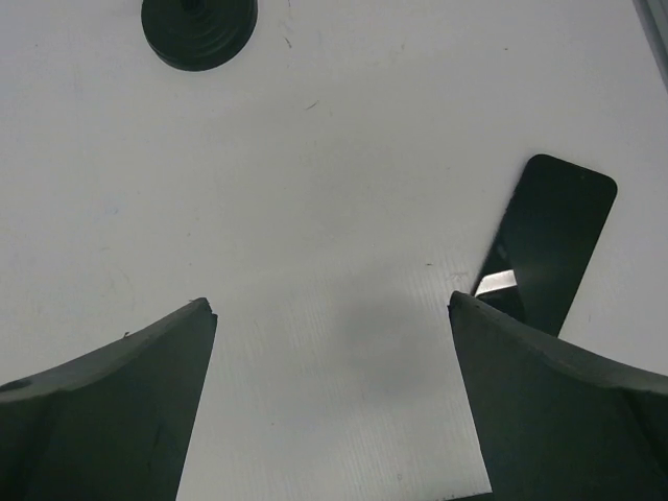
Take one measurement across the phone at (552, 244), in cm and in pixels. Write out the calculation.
Physical span ≈ 7.0 cm
Edge pixels: (501, 223), (589, 259)
Span in pixels = √((589 - 501)² + (259 - 223)²) = 95 px
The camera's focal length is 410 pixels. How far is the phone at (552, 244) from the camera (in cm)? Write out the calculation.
Distance = focal length × physical span / span in pixels = 410 × 7.0 / 95 = 30.2 cm
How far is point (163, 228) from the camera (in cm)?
36.4
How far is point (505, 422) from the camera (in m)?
0.102
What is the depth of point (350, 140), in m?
0.348
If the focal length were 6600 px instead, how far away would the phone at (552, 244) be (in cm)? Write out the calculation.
Distance = focal length × physical span / span in pixels = 6600 × 7.0 / 95 = 486.3 cm
